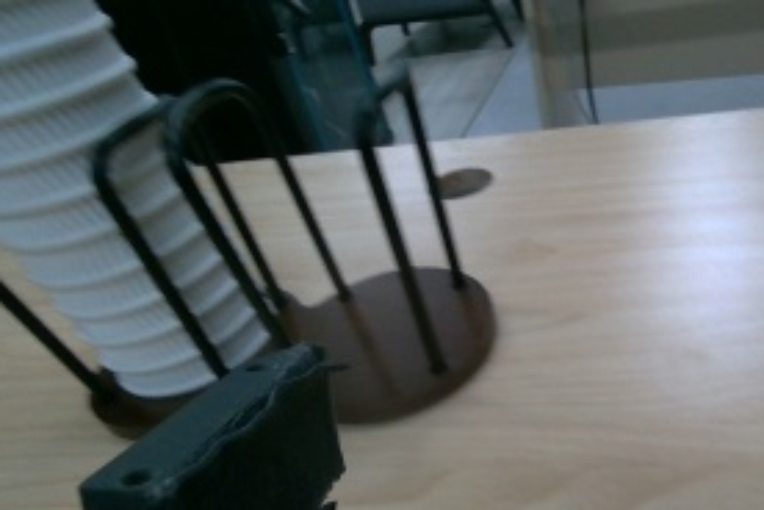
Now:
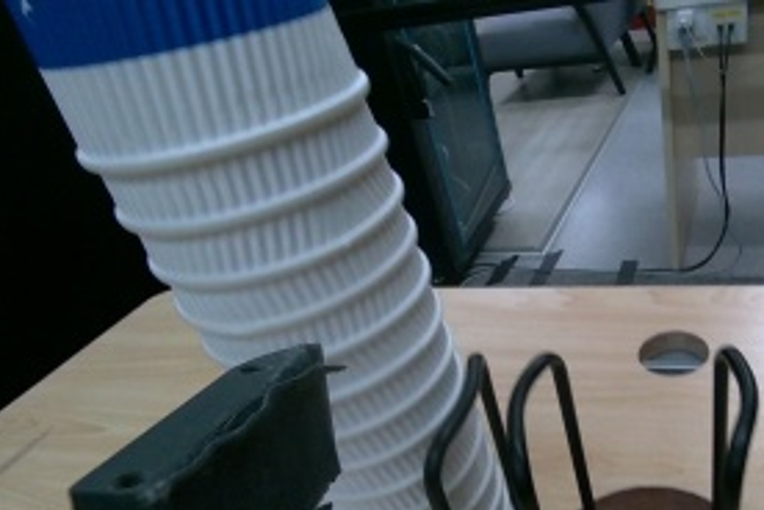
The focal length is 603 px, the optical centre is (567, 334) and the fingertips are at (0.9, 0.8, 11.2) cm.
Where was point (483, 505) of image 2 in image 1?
[209, 281]
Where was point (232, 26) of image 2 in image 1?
out of view
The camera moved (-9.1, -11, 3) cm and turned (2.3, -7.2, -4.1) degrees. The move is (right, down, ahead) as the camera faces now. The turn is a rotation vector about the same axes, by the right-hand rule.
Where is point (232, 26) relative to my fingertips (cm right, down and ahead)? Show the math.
Same point in image 1: out of view, so can't triangulate
Depth by eye ≈ 13.8 cm
Right of the camera = (x - centre x) · depth / focal length = (232 - 567) · 13.8 / 603 = -7.7 cm
Down from the camera = (y - centre y) · depth / focal length = (26 - 334) · 13.8 / 603 = -7.0 cm
Offset = (right, down, depth) - fingertips = (-7.7, -7.0, 13.8) - (0.9, 0.8, 11.2) = (-8.6, -7.8, 2.6) cm
Between the fingers? no
